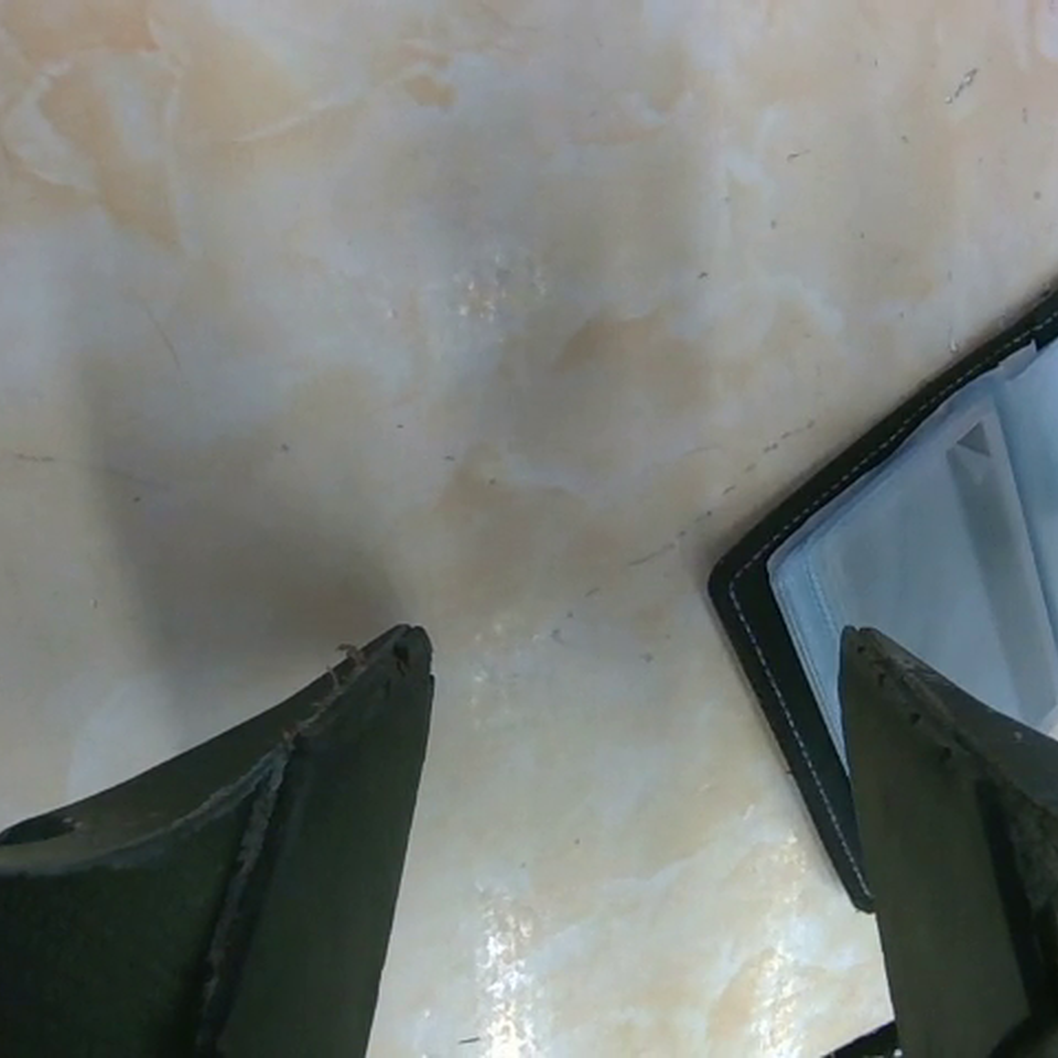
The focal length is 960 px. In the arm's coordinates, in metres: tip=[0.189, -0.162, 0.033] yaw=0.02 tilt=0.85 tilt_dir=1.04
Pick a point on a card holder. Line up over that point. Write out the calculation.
Card holder: pixel (918, 538)
Going straight down, the gripper lands at: (563, 616)
Gap right in the picture ≈ 0.078 m
Gap up in the picture ≈ 0.008 m
Picture right, in the arm's axes = (cos(yaw), sin(yaw)) = (cos(0.02), sin(0.02)) = (1.000, 0.020)
Picture up, in the arm's axes = (-sin(yaw), cos(yaw)) = (-0.020, 1.000)
Move = gap right · picture right + gap up · picture up = 0.078 · (1.000, 0.020) + 0.008 · (-0.020, 1.000) = (0.078, 0.010) m
Target = tip + move = (0.189, -0.162) + (0.078, 0.010) = (0.267, -0.152) m
Distance to move = √(0.078² + 0.010²) = 0.079 m
Lined up before moving (within 0.02 m)? 0.079 ≥ 0.02, so no
